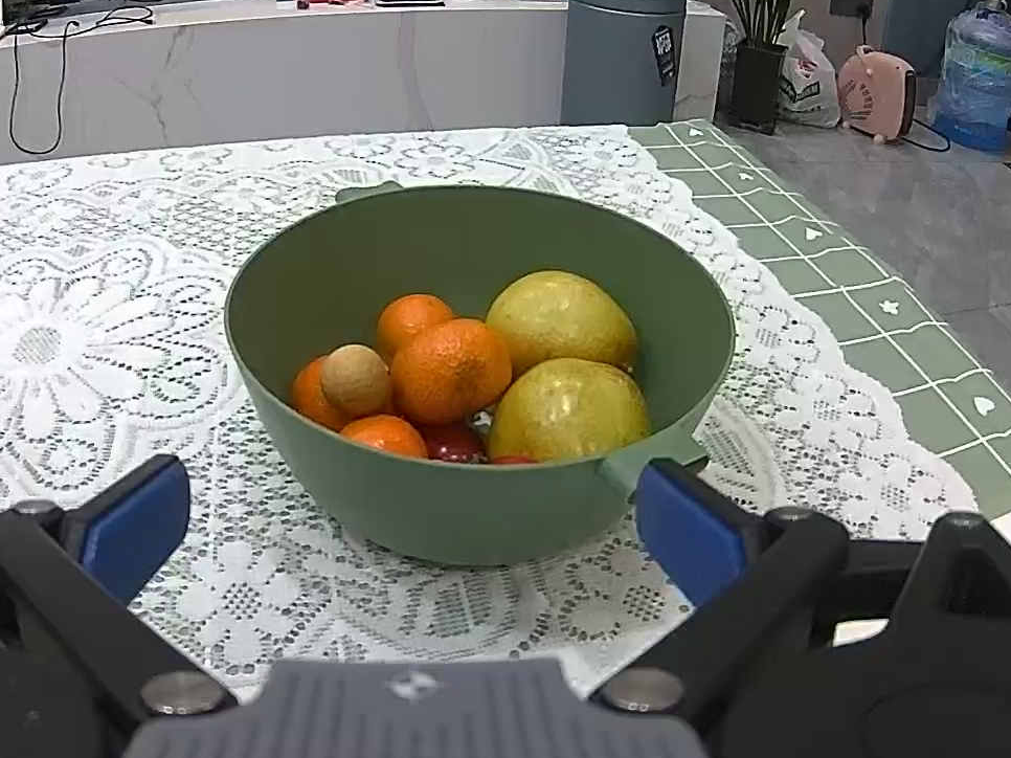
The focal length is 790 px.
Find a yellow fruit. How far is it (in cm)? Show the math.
Location: (354, 376)
Edges: (346, 346), (364, 416)
Span in pixels = √((364 − 346)² + (416 − 346)²) = 72 px
True span ≈ 2.7 cm
Distance from the camera = focal length × true span ÷ span in pixels = 790 × 2.7 ÷ 72 = 29.6 cm
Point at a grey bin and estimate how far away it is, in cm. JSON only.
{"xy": [622, 21], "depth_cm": 145.6}
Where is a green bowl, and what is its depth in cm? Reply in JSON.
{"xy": [313, 290], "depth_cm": 35.8}
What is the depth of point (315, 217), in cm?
35.9
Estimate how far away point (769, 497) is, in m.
0.31
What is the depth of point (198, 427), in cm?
35.6
